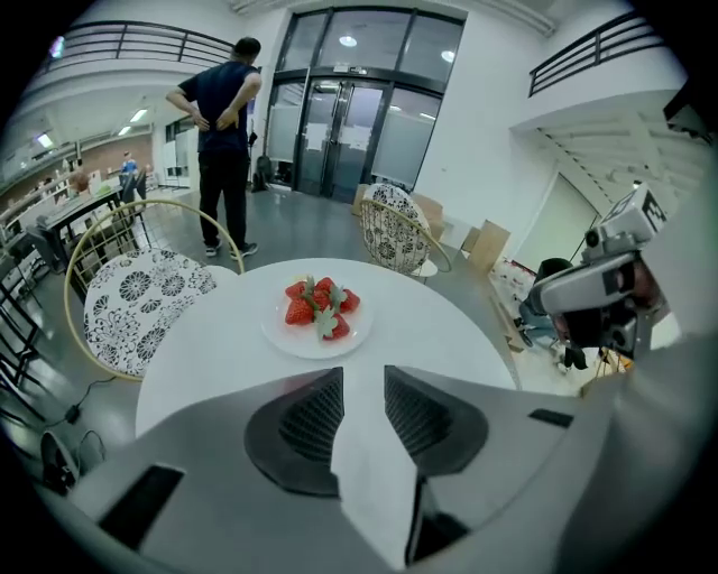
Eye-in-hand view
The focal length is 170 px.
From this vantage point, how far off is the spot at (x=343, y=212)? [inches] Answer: 121.9 inches
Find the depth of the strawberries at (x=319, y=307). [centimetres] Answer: 20.2 centimetres
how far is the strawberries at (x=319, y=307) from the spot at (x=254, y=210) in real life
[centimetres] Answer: 305.4 centimetres
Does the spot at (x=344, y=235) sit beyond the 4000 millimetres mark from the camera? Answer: Nope
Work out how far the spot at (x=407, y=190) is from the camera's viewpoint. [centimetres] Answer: 299.0 centimetres
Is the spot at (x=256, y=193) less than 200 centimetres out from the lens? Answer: Nope
